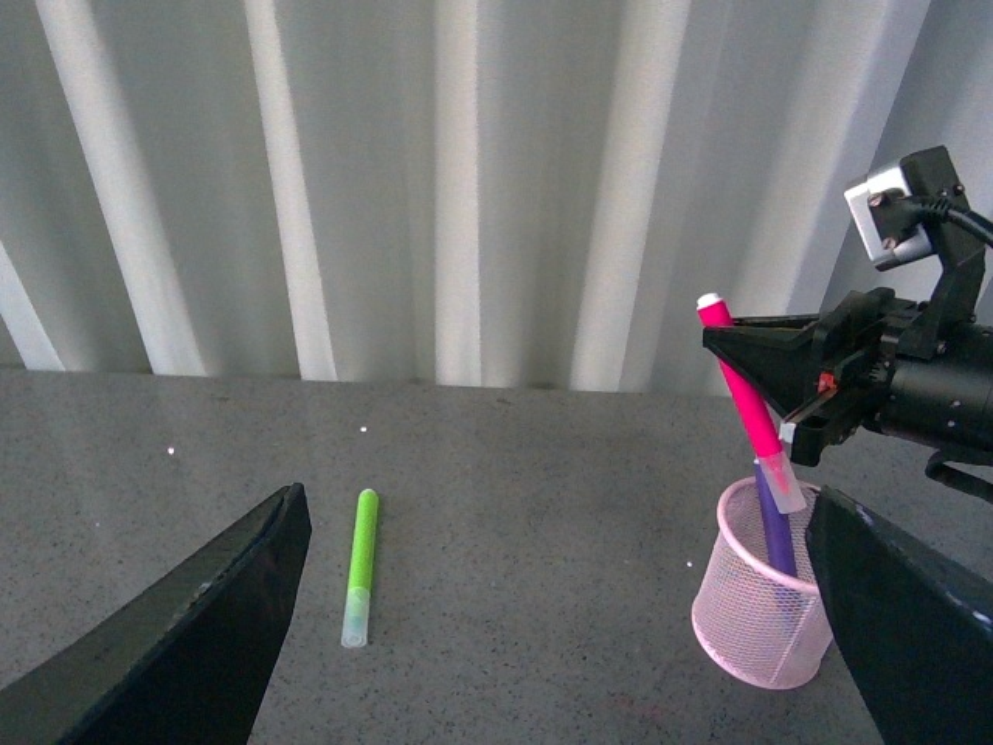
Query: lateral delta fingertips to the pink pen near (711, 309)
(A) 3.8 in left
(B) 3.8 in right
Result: (B) 3.8 in right
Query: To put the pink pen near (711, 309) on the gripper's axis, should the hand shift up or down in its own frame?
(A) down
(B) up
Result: (A) down
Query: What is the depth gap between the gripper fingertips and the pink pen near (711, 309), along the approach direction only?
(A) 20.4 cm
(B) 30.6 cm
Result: (A) 20.4 cm
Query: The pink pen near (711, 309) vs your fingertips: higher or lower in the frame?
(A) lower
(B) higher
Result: (B) higher
